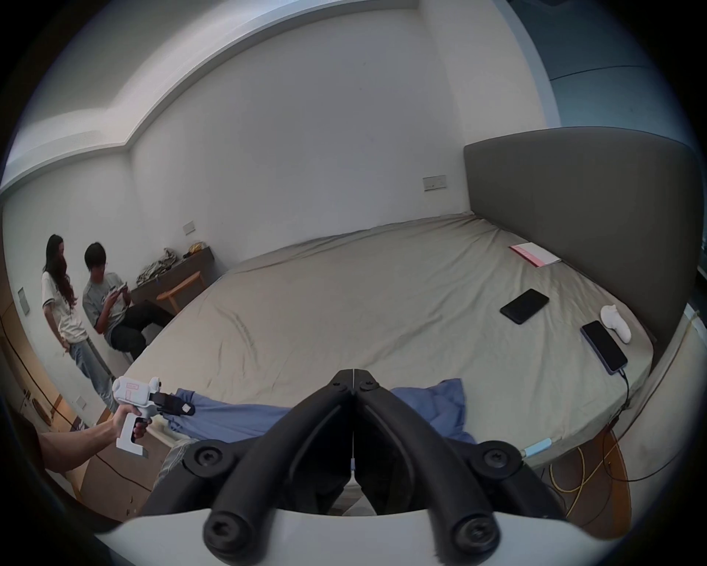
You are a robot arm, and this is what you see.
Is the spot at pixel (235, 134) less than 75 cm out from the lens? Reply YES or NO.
NO.

